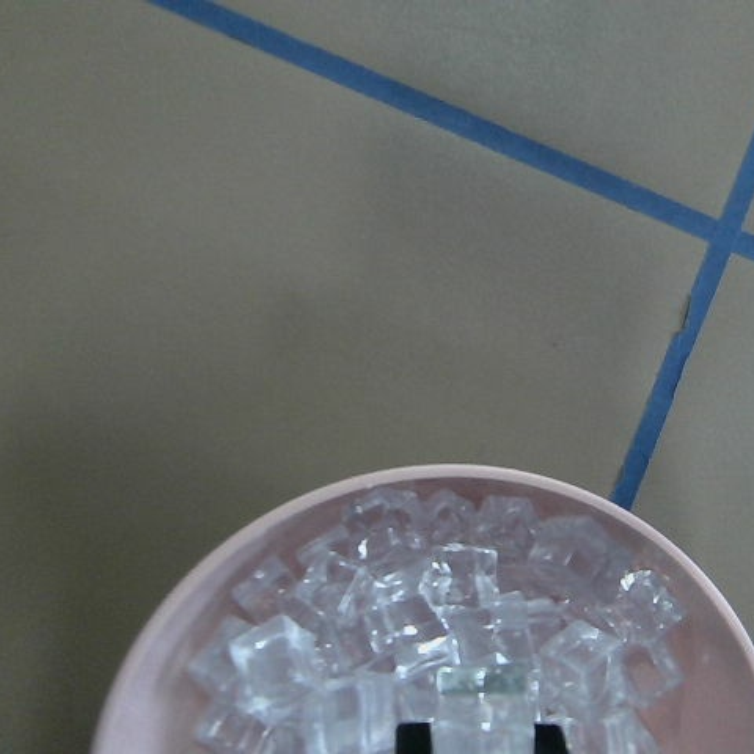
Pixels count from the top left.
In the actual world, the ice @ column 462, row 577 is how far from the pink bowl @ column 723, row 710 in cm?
Around 9.2 centimetres.
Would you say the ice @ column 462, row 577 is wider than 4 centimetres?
No.
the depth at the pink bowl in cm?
It's roughly 23.0 centimetres from the lens.
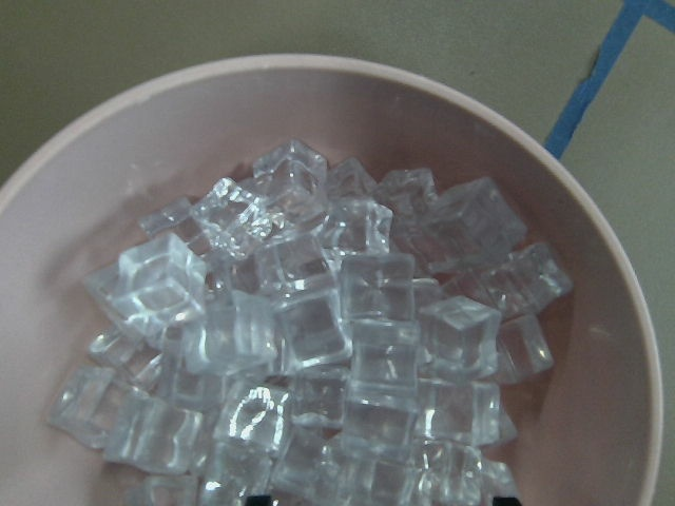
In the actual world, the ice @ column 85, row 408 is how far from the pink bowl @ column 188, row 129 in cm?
Around 10.4 centimetres.
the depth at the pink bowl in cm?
It's roughly 14.6 centimetres from the lens.
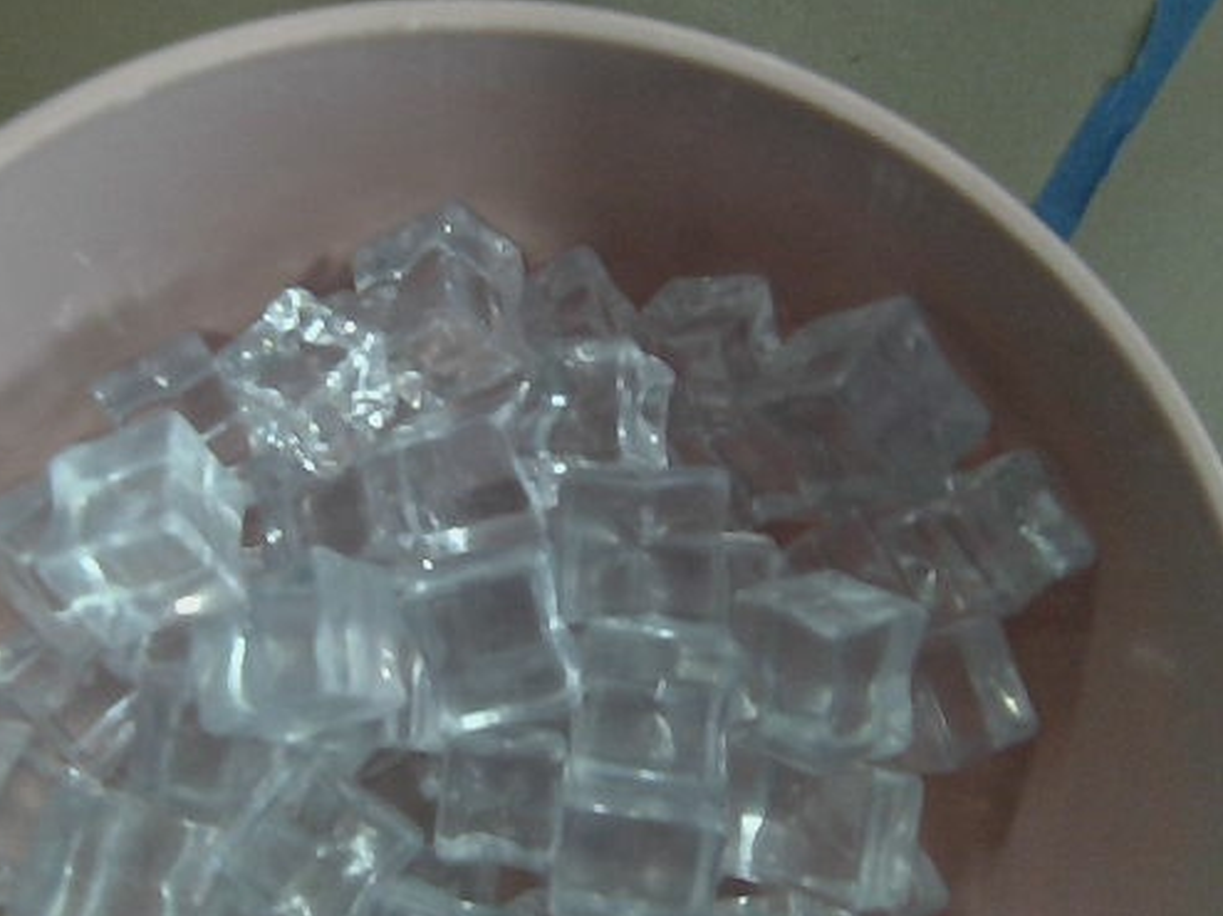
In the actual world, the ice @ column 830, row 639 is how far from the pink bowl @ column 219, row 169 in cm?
Around 10.7 centimetres.
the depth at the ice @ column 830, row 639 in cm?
It's roughly 16.6 centimetres from the lens.
